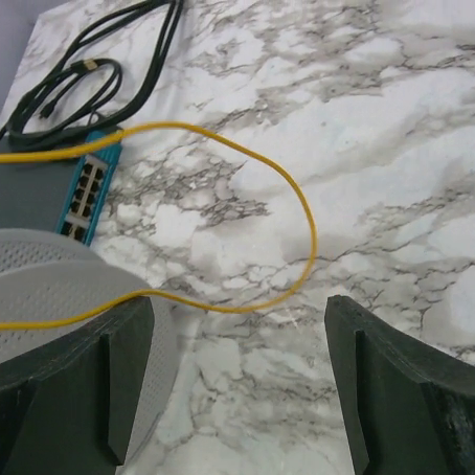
If the image is cropped to the columns between its right edge and the white perforated spool at pixel (53, 290)'s center, is the marble at pixel (425, 120)'s center inside the crop? Yes
On a mirror-reversed display of this view, which side of the marble at pixel (425, 120) would the white perforated spool at pixel (53, 290) show up on, right or left? Right
Cropping slivers off the image's upper edge, which object is lost sooner, the white perforated spool at pixel (53, 290) or the marble at pixel (425, 120)? The marble
